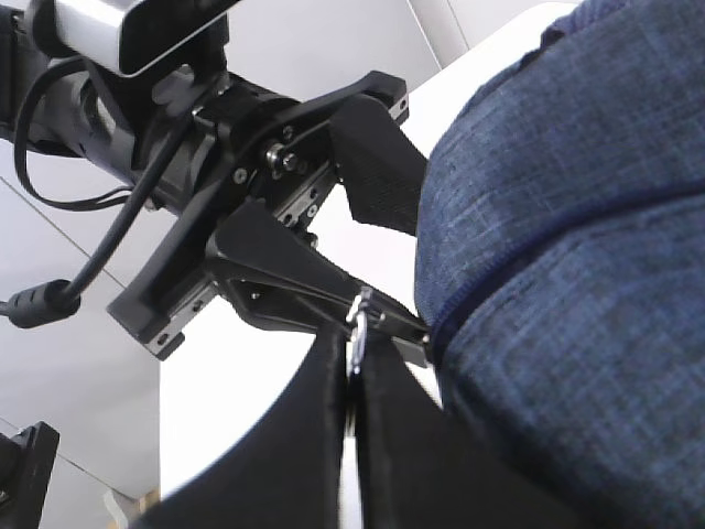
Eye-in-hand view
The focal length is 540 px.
<question>Which of the spot at pixel (186, 157) and the spot at pixel (373, 274) is at the greater distance from the camera?</question>
<answer>The spot at pixel (373, 274)</answer>
<question>Distance between the spot at pixel (250, 309) and the spot at pixel (470, 77) please</question>
<answer>55.6 centimetres</answer>
<question>Could you check which is nearer to the camera, the spot at pixel (140, 384) or the spot at pixel (161, 405)?</question>
<answer>The spot at pixel (161, 405)</answer>
<question>Please tell me the depth of the spot at pixel (250, 309) as seen from the camera.</question>
<answer>19.5 centimetres</answer>
